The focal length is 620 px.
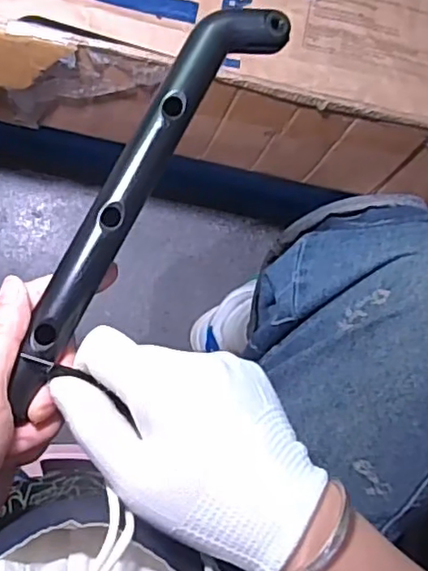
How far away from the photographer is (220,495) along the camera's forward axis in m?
0.27

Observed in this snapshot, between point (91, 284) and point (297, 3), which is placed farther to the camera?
point (297, 3)

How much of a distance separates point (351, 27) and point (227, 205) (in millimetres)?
290

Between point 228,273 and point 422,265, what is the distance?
46.1 centimetres

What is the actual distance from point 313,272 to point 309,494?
9.79 inches

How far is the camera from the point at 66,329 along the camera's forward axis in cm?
29.8

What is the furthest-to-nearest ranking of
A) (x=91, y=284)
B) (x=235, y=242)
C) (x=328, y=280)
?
(x=235, y=242) → (x=328, y=280) → (x=91, y=284)

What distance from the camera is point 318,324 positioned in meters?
0.50

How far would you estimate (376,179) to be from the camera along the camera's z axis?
65.2 centimetres

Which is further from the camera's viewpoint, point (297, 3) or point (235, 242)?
point (235, 242)

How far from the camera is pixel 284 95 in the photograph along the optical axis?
53.7 cm

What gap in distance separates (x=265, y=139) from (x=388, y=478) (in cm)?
31.8

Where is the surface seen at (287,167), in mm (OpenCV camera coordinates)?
(71, -120, 645)

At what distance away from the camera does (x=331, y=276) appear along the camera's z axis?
0.49 m

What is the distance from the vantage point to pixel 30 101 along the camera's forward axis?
55.1cm

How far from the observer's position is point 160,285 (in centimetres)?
86.6

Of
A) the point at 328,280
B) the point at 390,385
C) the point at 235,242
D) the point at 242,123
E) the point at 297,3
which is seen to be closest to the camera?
the point at 390,385

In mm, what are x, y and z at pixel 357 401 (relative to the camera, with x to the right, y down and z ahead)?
(96, 79, 451)

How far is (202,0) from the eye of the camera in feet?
2.14

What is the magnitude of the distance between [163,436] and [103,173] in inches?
24.03

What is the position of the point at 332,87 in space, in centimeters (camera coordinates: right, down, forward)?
(12.0, -20.7, 67.0)

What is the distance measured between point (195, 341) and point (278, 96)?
38.7 centimetres

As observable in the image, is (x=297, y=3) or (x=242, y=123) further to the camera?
(x=297, y=3)
